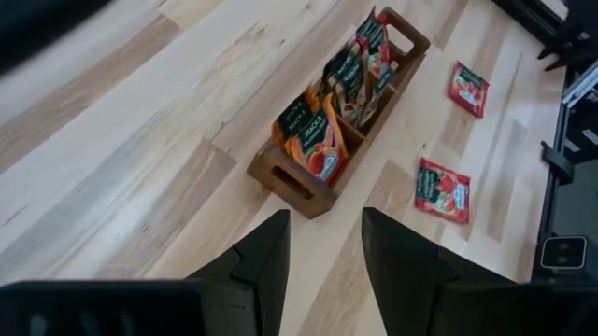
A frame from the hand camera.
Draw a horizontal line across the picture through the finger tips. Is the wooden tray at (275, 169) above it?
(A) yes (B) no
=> (A)
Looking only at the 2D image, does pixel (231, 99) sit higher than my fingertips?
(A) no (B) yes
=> (B)
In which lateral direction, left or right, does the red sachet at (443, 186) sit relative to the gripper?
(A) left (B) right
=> (B)
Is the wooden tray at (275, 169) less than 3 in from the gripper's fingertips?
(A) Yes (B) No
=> (B)
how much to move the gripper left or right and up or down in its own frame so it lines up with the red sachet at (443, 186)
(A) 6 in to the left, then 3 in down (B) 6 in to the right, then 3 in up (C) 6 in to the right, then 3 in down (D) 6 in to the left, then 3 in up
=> (C)
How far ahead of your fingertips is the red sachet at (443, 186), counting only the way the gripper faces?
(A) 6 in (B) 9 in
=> (B)
